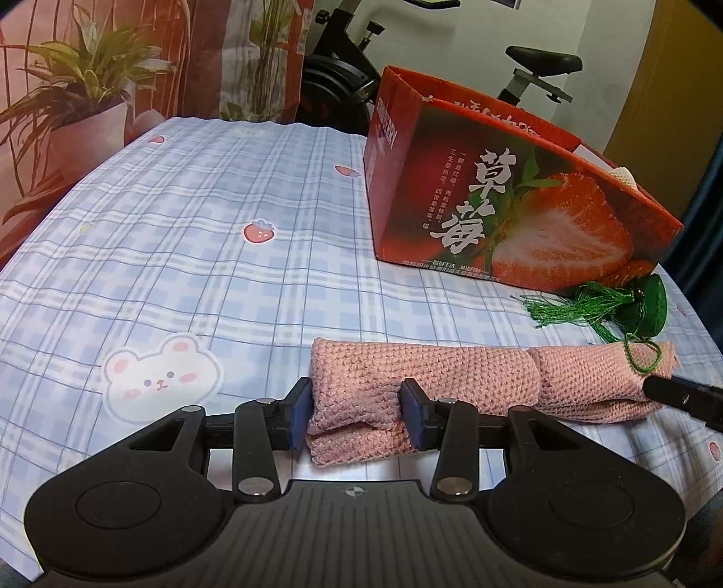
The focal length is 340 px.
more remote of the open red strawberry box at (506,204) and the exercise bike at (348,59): exercise bike
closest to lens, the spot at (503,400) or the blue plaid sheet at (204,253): spot at (503,400)
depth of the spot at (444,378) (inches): 6.1
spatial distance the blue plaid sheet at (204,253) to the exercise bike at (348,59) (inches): 38.7
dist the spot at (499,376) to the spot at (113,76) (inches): 21.6
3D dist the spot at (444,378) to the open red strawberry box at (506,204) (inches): 5.5
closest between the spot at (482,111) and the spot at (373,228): spot at (373,228)
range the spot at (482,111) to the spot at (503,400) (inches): 14.6
